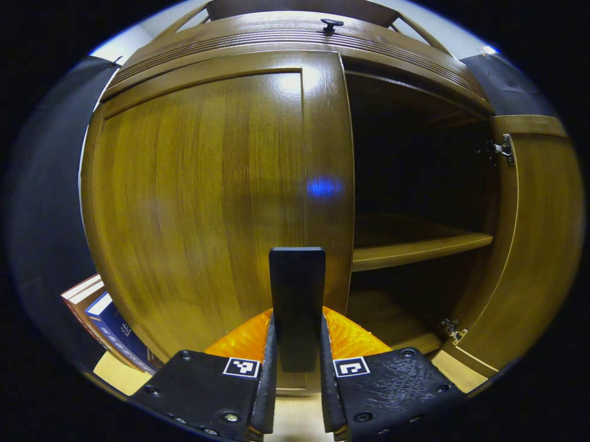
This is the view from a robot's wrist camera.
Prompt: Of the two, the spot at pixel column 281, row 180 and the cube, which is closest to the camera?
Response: I can't find the cube in this picture.

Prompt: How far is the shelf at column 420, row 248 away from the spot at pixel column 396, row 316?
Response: I'd say 33.7 cm.

